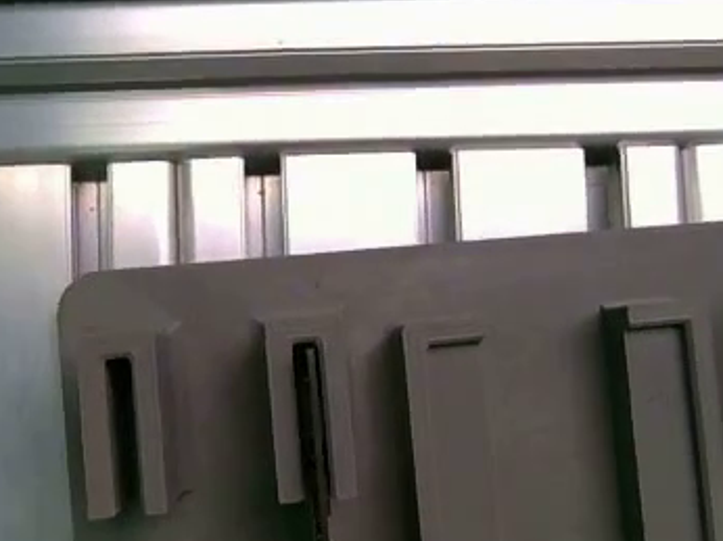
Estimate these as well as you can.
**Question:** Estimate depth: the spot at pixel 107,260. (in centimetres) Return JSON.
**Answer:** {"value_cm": 18.5}

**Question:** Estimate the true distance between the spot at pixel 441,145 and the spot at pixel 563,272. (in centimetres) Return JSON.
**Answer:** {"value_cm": 4.0}

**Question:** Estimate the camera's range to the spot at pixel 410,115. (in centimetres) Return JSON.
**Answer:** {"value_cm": 19.6}

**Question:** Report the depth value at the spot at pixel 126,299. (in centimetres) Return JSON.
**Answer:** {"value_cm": 17.7}

